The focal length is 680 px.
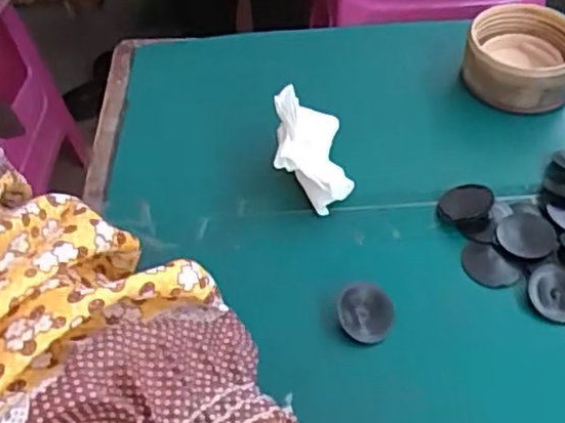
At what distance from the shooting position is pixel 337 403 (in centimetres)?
30.4

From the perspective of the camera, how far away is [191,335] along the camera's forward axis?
0.239m

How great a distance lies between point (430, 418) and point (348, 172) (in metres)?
0.130

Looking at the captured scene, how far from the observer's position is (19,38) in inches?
46.75

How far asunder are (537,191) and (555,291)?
69mm

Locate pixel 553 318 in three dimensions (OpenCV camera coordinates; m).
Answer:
(0.124, 0.048, 0.311)

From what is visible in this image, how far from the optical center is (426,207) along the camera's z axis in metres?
0.357

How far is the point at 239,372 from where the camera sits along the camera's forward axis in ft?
0.796

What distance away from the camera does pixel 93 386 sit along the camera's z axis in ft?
0.680

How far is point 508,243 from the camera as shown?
1.100 ft

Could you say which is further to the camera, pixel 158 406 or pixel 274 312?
pixel 274 312

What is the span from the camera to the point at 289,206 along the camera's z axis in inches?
14.07

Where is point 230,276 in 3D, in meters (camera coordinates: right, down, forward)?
(-0.024, 0.030, 0.329)

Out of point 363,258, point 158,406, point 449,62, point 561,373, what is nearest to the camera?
point 158,406

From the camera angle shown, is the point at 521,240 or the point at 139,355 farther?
the point at 521,240

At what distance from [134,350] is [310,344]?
0.107 metres

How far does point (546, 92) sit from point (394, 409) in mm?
205

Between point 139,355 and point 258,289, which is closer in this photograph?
point 139,355

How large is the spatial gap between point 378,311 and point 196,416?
0.118 meters

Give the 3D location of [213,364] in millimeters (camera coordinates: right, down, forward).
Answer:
(-22, 51, 237)

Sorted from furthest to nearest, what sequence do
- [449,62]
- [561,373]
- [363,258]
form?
[449,62]
[363,258]
[561,373]

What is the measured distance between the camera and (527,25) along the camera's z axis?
1.363ft
